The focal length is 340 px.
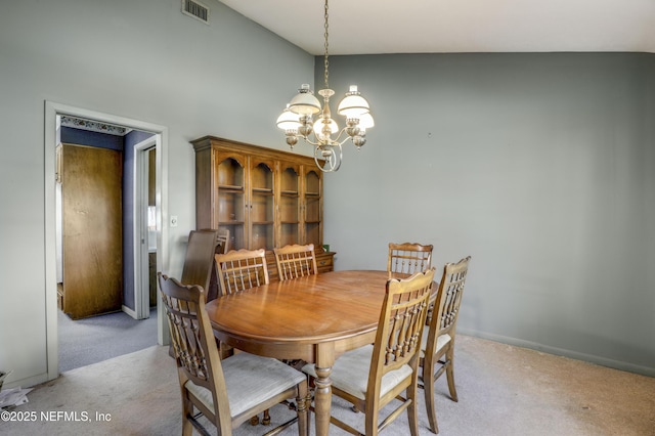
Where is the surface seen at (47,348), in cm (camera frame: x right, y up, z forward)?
(-213, -99, 256)

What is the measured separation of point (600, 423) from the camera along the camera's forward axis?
2.10 m

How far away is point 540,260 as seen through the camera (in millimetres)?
3232

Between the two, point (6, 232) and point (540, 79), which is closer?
point (6, 232)

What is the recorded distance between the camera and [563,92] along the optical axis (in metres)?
3.13

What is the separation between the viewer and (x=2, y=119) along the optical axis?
235 cm

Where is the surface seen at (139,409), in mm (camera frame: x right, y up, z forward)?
(-1239, -1266, 2219)

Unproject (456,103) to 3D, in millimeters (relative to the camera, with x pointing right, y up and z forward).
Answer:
(1408, 1241, 3656)

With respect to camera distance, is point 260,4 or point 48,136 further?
point 260,4

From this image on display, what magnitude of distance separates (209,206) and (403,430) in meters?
2.41

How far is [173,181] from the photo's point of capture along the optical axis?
323cm

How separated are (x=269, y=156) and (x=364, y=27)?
1639 millimetres

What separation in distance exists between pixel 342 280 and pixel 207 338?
4.69 ft

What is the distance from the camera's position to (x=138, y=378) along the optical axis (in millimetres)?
2648

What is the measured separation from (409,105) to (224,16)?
2243 mm

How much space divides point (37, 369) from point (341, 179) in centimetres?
345

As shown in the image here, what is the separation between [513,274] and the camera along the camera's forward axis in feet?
11.1

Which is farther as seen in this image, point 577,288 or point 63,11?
point 577,288

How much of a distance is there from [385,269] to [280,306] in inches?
96.2

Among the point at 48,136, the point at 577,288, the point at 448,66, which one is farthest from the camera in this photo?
the point at 448,66

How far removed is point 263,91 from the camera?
4.03 meters

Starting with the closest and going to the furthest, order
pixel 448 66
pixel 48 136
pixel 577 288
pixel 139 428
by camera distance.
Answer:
pixel 139 428, pixel 48 136, pixel 577 288, pixel 448 66

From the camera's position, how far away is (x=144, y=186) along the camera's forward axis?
4133 millimetres
